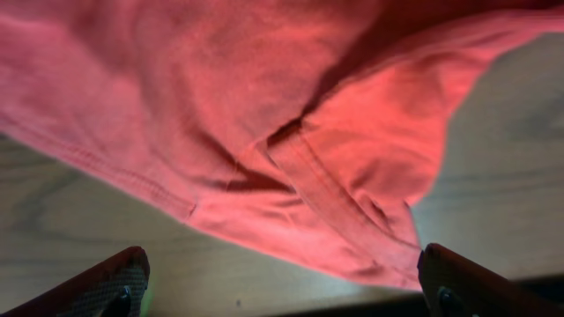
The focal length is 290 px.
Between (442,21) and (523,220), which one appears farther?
(523,220)

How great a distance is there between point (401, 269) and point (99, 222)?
207mm

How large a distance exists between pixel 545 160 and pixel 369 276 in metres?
0.132

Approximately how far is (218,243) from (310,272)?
7.5 centimetres

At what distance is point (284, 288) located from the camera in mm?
234

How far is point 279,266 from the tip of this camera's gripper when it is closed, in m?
0.128

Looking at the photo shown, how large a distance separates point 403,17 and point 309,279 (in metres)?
0.192

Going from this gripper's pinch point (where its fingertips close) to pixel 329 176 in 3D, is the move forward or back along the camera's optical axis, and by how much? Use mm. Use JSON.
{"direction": "forward", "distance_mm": 58}

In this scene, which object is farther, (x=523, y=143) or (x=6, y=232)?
(x=6, y=232)

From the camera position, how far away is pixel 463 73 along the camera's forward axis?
11.7 cm

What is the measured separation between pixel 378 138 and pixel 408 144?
0.016 metres

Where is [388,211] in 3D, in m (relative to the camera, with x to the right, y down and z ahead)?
(0.063, 0.032, 0.172)

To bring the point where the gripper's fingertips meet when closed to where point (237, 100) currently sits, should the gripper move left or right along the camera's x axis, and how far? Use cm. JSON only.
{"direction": "left", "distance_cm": 2.0}

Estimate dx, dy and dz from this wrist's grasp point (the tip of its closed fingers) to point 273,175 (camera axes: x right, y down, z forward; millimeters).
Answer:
(-5, -25, 61)

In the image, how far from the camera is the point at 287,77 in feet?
0.404

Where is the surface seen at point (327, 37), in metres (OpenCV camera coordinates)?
(0.017, -0.048, 0.113)

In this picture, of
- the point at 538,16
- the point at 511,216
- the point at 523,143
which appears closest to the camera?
the point at 538,16

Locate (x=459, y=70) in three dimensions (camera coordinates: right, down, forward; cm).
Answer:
(7.1, -3.6, 11.5)

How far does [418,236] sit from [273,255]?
10.0 cm

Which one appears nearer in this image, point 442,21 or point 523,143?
point 442,21

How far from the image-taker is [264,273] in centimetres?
22.0

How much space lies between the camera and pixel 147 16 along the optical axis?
10.9 cm

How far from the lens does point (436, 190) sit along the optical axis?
168 millimetres

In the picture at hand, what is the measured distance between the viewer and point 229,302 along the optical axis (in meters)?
0.247

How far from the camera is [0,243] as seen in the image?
0.645 ft

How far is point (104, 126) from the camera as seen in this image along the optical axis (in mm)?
139

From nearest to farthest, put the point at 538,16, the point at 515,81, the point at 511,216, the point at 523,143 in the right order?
the point at 538,16, the point at 515,81, the point at 523,143, the point at 511,216
